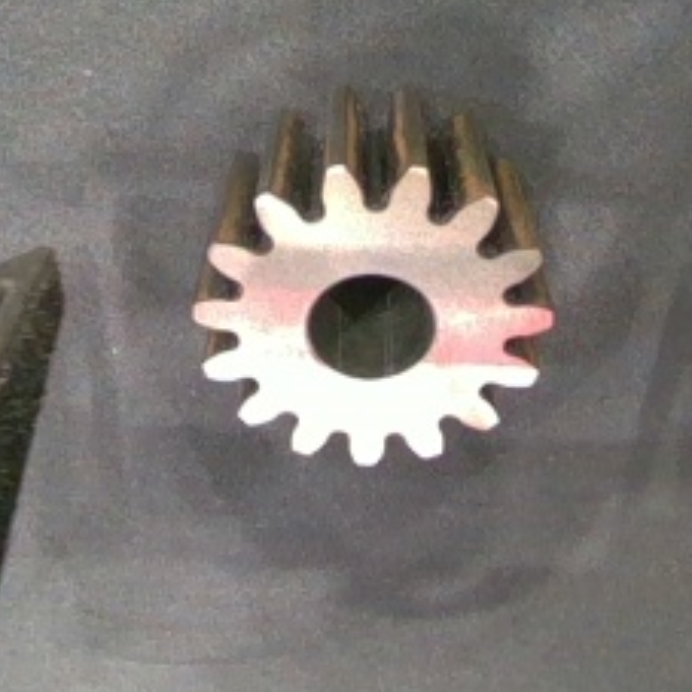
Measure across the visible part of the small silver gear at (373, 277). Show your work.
Real size ~ 3.9 cm
Edges: (218, 234), (550, 327)
Size in pixels = sqrt((550 - 218)**2 + (327 - 234)**2) = 345 px
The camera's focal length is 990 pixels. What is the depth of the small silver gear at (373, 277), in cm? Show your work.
Distance from the camera = focal length * real size / size in pixels = 990 * 3.9 / 345 = 11.2 cm
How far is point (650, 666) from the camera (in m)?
0.19
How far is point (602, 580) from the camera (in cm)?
17.4
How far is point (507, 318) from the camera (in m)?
0.11
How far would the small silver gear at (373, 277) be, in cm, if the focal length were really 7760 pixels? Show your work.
Distance from the camera = focal length * real size / size in pixels = 7760 * 3.9 / 345 = 87.7 cm
